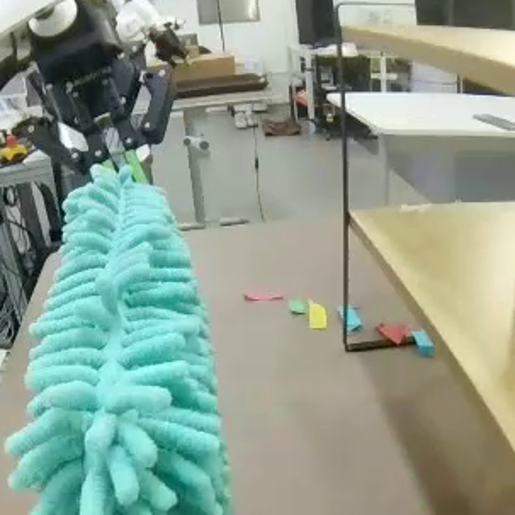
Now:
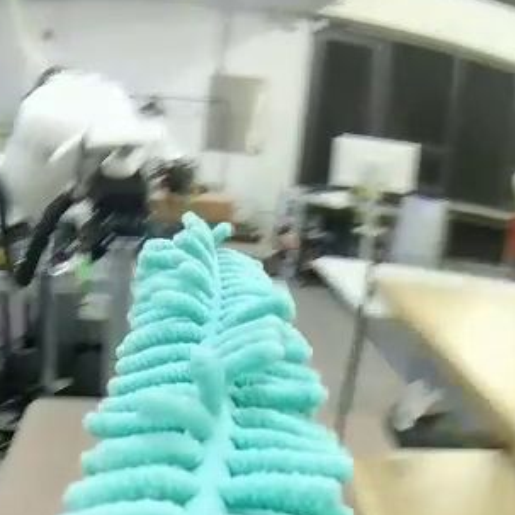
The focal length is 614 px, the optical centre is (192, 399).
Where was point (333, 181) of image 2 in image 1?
[339, 33]
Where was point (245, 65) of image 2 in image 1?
out of view
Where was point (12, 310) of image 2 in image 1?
[34, 202]
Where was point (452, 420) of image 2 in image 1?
hidden
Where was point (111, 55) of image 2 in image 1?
out of view
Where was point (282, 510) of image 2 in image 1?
moved
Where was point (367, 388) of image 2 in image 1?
hidden
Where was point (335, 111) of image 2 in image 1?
out of view
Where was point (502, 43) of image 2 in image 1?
out of view
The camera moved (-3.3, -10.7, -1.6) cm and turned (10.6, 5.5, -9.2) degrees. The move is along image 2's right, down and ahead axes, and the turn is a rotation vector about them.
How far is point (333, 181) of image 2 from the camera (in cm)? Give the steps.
Match in image 1: (339, 33)
Lens distortion: too large to triangulate
Estimated depth ≈ 504.9 cm
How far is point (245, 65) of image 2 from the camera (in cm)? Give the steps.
Match in image 1: out of view, so can't triangulate
Estimated depth ≈ 519.5 cm
